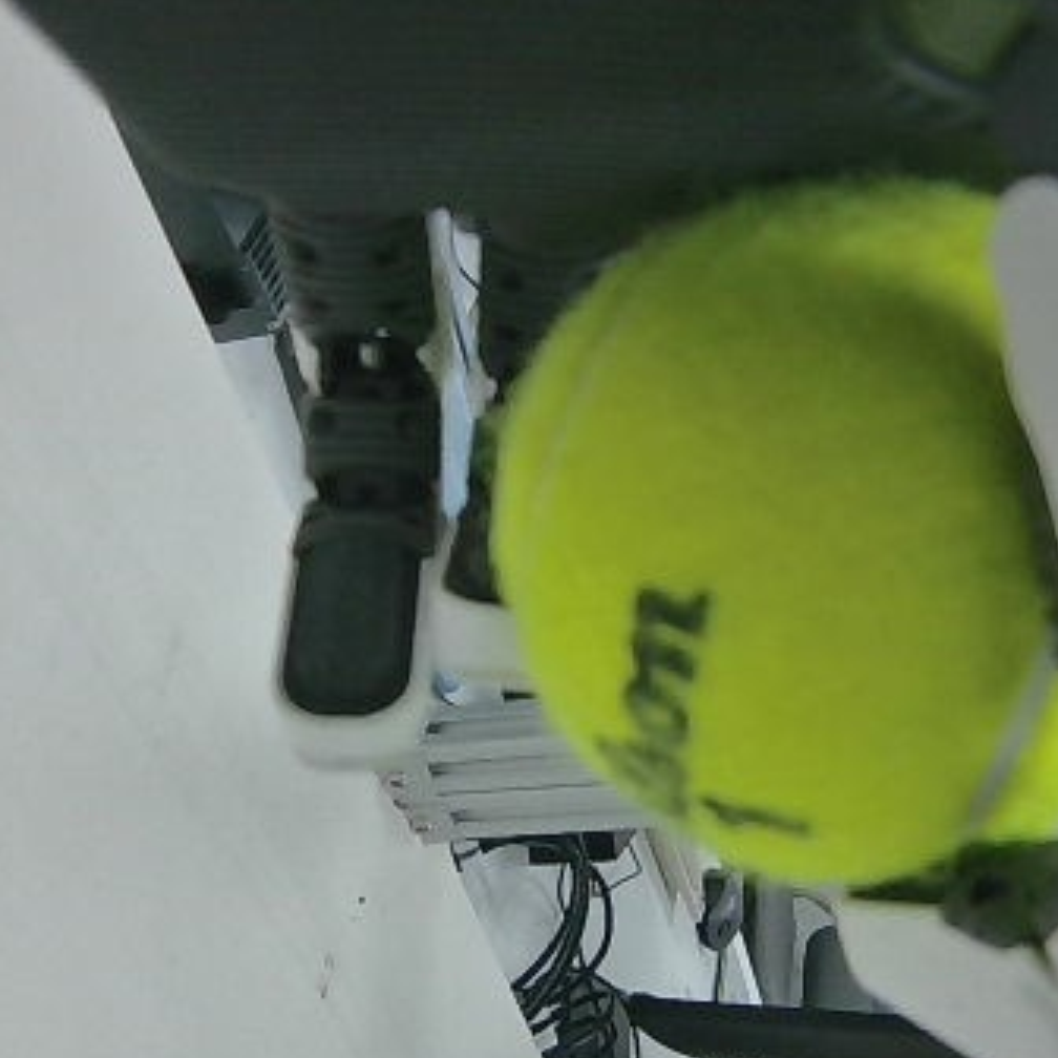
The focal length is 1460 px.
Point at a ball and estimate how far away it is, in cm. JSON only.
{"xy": [766, 517], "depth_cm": 10.4}
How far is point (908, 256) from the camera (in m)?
0.101
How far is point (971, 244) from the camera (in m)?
0.102
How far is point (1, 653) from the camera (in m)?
0.424
